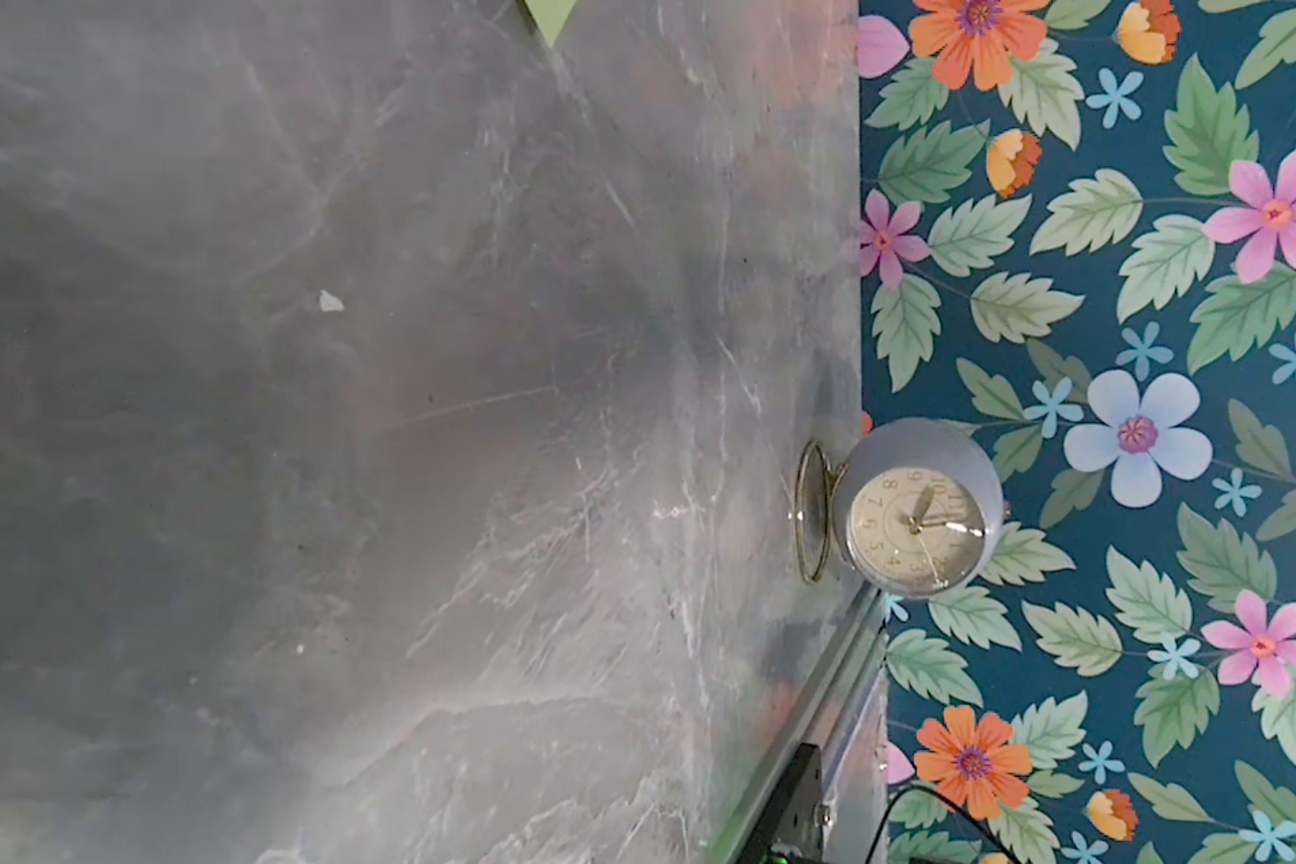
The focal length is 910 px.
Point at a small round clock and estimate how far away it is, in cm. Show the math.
Position in the image: (915, 494)
Edges: (857, 445), (981, 570)
Apparent span = sqrt((981 - 857)^2 + (570 - 445)^2) = 176 px
Physical span ≈ 8.7 cm
Depth = focal length * physical span / apparent span = 910 * 8.7 / 176 = 45.0 cm
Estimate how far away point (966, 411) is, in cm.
64.8
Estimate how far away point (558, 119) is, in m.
0.243
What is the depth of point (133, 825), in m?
0.138
